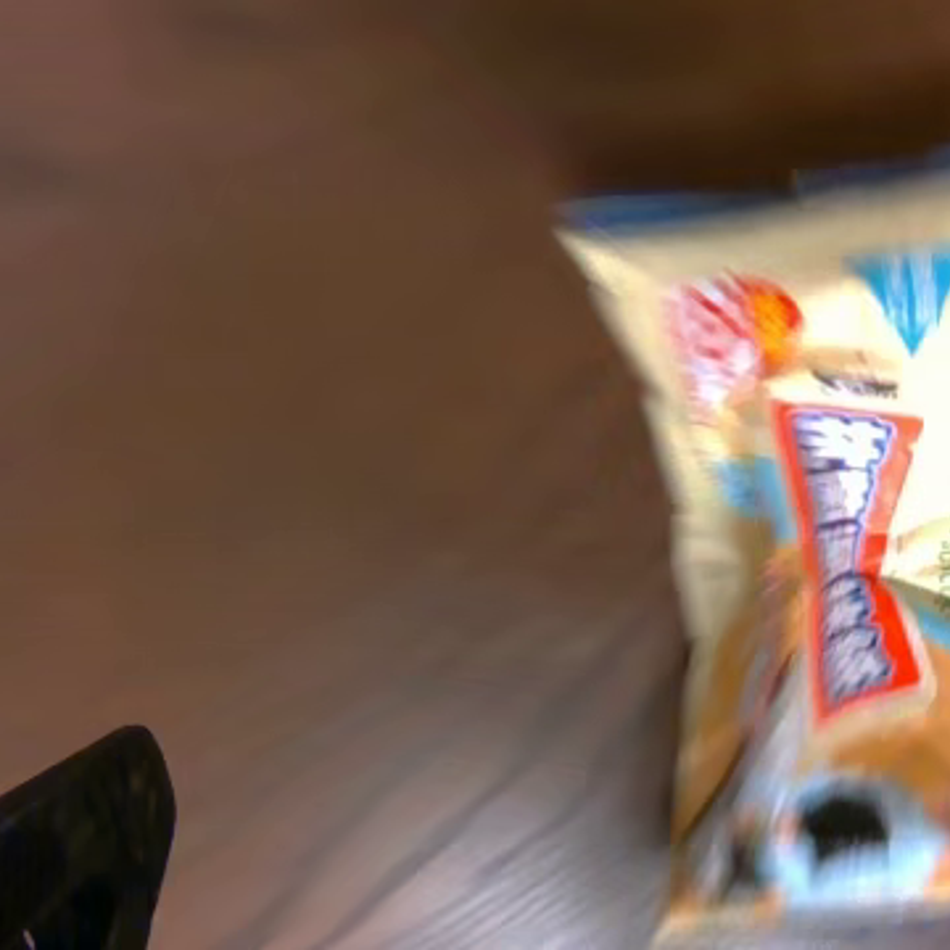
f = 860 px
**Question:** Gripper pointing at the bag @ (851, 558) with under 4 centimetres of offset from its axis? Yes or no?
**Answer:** no

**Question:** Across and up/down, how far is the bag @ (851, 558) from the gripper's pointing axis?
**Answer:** 7.3 centimetres to the right, 4.7 centimetres down

